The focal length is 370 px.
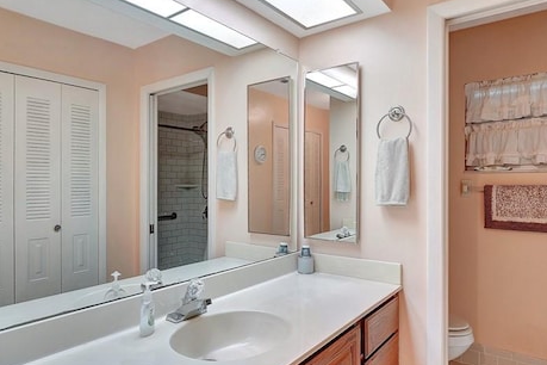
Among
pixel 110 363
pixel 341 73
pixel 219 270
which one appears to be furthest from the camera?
pixel 341 73

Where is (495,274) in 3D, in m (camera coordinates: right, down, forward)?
(1.56, 0.66, 2.73)

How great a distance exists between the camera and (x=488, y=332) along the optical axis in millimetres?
2745

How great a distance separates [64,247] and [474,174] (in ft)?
8.97

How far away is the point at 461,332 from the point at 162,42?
2330 mm

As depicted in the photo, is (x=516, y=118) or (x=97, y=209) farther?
(x=516, y=118)

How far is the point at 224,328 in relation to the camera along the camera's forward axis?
1396 millimetres

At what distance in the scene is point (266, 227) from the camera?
2.02 metres

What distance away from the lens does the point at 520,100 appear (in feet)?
8.81

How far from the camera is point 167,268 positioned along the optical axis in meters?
1.41

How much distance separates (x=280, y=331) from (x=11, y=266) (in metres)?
0.90

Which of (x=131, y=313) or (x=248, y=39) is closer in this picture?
(x=131, y=313)

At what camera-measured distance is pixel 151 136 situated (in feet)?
4.47

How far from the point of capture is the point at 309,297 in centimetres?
162

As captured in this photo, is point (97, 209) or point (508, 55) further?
point (508, 55)

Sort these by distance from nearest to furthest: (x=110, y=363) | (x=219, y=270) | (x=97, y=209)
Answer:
(x=110, y=363), (x=97, y=209), (x=219, y=270)

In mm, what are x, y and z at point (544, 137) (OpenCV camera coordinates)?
(1755, -283, 2591)

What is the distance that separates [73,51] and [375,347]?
1.60 metres

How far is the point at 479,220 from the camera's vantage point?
9.18ft

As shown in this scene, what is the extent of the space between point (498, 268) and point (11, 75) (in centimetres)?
302

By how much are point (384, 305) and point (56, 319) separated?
1327mm

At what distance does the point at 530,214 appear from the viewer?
2.61 meters

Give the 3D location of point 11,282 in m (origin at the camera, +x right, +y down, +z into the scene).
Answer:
(-0.73, 0.28, 0.96)
